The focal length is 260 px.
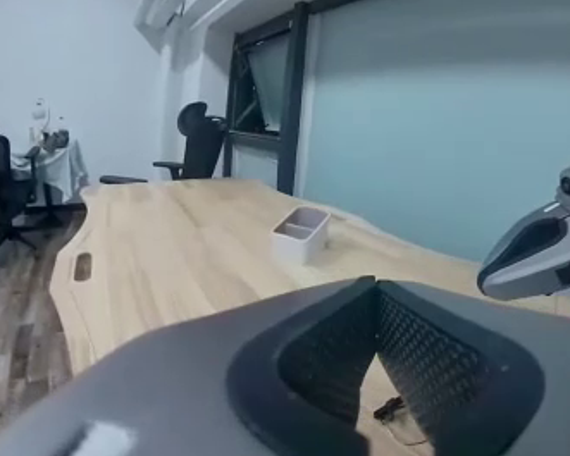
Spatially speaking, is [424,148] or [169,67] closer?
[424,148]

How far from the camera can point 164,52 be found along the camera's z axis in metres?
2.40

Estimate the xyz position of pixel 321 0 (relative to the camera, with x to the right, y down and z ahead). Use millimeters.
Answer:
(123, -1316, 1153)

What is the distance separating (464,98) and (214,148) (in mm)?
1323

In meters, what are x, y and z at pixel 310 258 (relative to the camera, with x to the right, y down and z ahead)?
(0.055, 0.069, 0.588)

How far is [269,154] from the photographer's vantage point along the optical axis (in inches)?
76.59

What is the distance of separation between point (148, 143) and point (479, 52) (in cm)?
328.1

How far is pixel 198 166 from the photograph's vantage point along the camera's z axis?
55.41 inches

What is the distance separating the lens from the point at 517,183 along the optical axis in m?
0.65

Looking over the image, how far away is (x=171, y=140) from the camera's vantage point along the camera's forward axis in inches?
105.53

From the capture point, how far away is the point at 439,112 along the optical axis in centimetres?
82.3

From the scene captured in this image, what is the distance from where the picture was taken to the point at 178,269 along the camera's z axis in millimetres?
557

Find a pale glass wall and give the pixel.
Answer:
(512, 95)

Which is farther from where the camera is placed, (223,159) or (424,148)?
(223,159)

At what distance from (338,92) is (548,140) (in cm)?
106.0

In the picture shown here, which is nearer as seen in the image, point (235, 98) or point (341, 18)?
point (341, 18)

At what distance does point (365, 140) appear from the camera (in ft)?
3.85

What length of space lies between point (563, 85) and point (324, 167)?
1.24 metres
